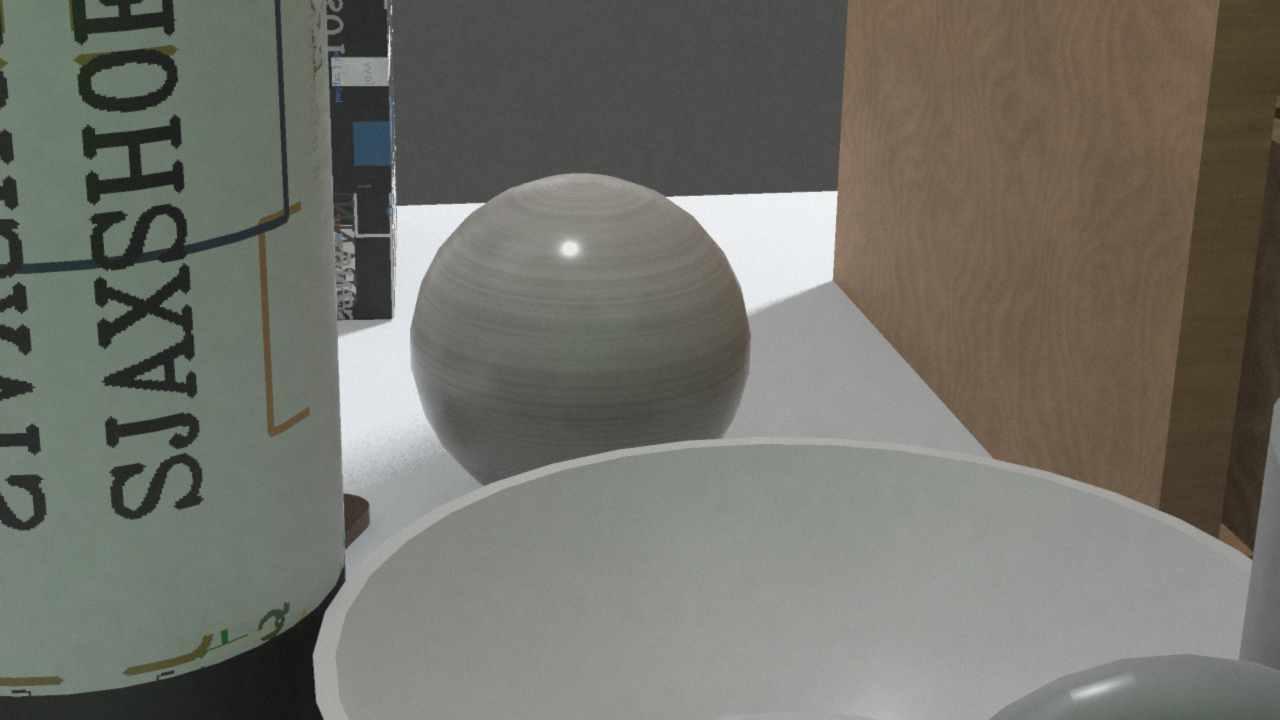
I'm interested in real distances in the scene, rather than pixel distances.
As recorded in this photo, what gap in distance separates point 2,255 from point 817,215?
38.2 centimetres

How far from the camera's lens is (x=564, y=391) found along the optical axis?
14.91 inches

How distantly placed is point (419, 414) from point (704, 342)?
9.8 centimetres

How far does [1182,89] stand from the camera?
35.1 cm

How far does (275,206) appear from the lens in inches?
10.51

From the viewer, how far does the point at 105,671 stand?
0.271 m

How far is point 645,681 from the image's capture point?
0.337 metres

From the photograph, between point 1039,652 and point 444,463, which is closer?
point 1039,652

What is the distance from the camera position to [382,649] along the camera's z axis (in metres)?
0.301

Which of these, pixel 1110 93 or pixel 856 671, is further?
pixel 1110 93

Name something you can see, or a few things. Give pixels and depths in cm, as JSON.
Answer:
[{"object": "ball", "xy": [577, 328], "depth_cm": 37.8}]

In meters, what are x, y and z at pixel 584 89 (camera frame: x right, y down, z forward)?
(-0.096, -0.470, 3.639)

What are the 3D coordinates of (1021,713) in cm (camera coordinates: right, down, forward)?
(3.2, 2.9, 17.4)

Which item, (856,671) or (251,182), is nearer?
(251,182)

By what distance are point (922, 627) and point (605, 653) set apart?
53 millimetres

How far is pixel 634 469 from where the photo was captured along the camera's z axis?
348 millimetres

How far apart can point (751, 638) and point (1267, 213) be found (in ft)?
0.387

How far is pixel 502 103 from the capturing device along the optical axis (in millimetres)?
3536
